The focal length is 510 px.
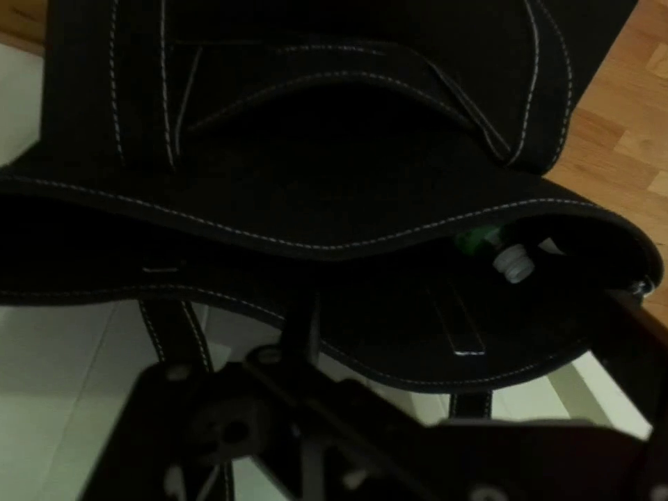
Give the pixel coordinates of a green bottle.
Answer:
(477, 239)

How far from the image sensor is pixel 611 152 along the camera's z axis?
1.093m

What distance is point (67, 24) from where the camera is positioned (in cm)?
48.9

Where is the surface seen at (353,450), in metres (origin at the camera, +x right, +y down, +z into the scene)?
(0.003, 0.032, 0.083)

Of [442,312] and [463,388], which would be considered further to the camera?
[442,312]

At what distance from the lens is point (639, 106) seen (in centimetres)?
104.1

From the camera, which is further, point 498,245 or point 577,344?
point 498,245

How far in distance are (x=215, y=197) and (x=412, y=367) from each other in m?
0.181

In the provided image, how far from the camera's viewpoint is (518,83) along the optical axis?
30.1 centimetres

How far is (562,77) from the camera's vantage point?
0.996 feet

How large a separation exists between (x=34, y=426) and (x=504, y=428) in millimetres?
377

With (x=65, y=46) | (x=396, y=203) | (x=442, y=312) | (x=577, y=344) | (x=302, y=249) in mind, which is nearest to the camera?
(x=302, y=249)

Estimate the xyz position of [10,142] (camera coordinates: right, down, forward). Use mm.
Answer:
(-406, -136, 662)

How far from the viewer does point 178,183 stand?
0.956ft

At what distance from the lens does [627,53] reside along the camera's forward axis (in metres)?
0.981

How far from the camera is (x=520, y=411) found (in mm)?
576

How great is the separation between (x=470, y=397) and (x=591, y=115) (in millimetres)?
883

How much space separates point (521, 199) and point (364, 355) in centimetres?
14.8
